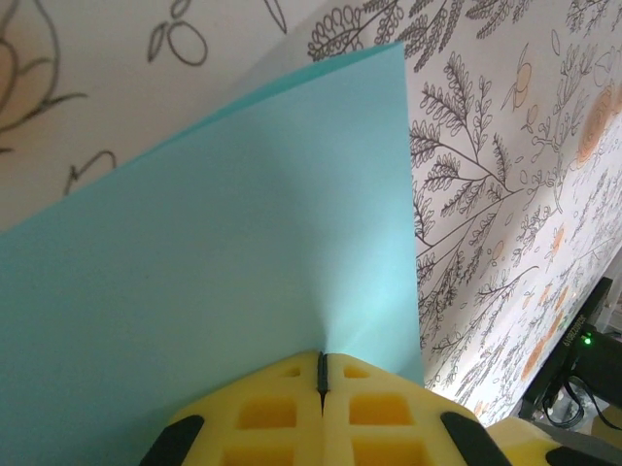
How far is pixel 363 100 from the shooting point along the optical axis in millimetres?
72

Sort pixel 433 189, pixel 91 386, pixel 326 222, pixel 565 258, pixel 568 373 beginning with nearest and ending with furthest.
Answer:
pixel 91 386 < pixel 326 222 < pixel 433 189 < pixel 565 258 < pixel 568 373

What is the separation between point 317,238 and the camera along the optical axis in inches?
3.02

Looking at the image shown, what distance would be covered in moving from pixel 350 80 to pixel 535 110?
3.87 inches

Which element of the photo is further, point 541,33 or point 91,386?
point 541,33

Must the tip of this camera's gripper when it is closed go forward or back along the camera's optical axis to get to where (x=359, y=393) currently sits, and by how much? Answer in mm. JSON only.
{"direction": "back", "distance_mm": 24}

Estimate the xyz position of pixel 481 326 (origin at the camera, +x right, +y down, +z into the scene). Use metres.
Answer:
(0.080, 0.045, 0.181)

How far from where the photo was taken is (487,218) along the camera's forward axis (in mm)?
138

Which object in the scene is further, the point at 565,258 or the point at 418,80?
the point at 565,258

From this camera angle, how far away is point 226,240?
0.063m

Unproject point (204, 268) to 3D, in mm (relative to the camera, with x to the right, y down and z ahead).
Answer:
(-18, 6, 62)

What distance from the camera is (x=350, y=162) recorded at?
0.075 m

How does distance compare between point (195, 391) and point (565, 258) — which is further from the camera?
point (565, 258)

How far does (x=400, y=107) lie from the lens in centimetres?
8.0

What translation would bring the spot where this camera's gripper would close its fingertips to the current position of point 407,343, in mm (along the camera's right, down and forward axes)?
(28, 1, 28)

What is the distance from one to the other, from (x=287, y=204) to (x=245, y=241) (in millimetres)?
10

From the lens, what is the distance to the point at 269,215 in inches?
2.62

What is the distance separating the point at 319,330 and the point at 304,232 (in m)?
0.027

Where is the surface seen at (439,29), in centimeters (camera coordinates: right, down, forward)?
(2.7, -4.5, 8.2)

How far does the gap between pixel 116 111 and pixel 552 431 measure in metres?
0.142

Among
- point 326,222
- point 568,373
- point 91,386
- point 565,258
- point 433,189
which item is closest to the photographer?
point 91,386

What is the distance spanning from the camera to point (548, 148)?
6.14 inches

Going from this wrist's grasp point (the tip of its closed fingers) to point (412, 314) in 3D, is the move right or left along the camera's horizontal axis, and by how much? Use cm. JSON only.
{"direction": "right", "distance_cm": 2.9}

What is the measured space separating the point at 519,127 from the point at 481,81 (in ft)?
0.124

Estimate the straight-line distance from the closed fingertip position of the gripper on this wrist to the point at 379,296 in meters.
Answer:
0.024

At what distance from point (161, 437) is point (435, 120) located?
3.44 inches

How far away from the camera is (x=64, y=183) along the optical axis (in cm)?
4.5
